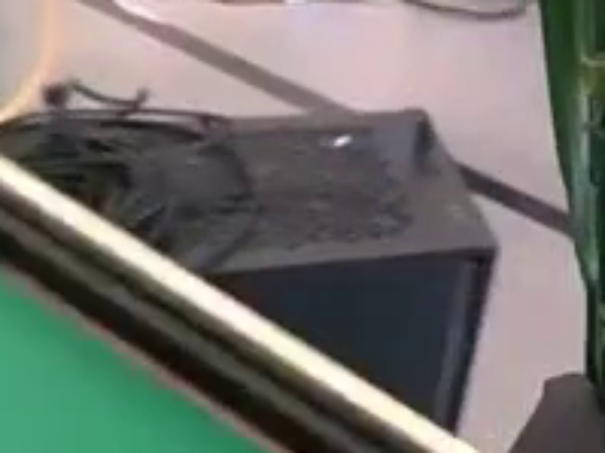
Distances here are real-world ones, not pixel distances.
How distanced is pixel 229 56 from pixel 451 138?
0.584 m

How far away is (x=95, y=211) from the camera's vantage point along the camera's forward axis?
855 millimetres

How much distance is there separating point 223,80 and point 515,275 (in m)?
0.877

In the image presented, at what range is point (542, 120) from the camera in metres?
2.311

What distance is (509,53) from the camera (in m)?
2.577

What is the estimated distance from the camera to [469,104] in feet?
7.665

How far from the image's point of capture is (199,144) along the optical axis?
0.982m

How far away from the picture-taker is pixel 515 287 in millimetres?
1794

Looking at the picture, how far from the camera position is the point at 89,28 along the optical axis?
2.506m

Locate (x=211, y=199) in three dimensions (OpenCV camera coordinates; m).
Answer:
(-0.076, -0.024, 0.929)

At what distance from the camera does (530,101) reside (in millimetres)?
2372

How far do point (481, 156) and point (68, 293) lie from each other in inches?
71.66

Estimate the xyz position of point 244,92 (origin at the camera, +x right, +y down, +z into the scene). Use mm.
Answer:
(-116, -300, 2311)

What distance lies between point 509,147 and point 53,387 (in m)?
1.907

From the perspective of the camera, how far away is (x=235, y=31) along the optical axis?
8.365 feet

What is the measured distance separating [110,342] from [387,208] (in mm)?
575

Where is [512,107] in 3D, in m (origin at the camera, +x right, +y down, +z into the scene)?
(0.508, -0.287, 2.338)

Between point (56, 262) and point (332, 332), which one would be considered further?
point (332, 332)

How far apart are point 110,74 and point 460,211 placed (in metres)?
1.514
